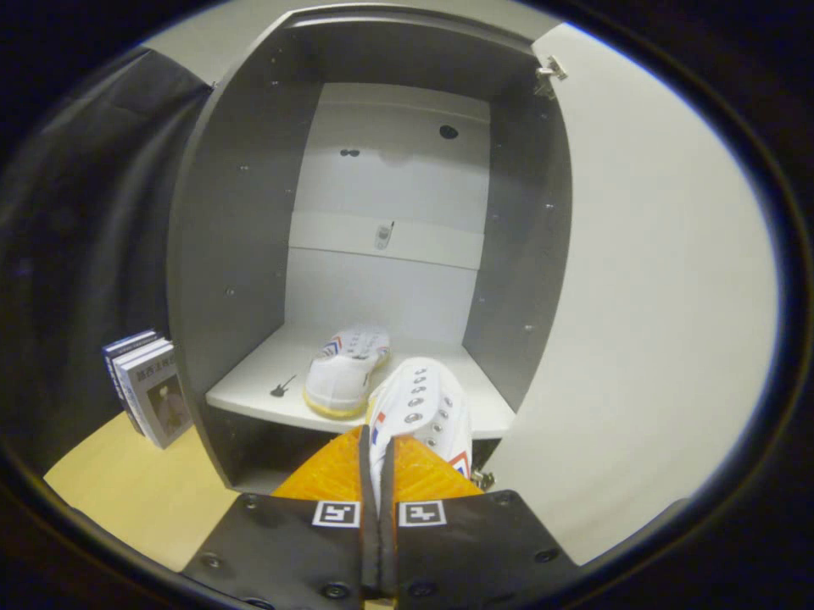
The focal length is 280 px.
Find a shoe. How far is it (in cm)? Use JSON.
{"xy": [340, 365], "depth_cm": 24.1}
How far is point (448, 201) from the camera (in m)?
0.44
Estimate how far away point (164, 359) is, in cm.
42.6
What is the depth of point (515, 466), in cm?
22.3
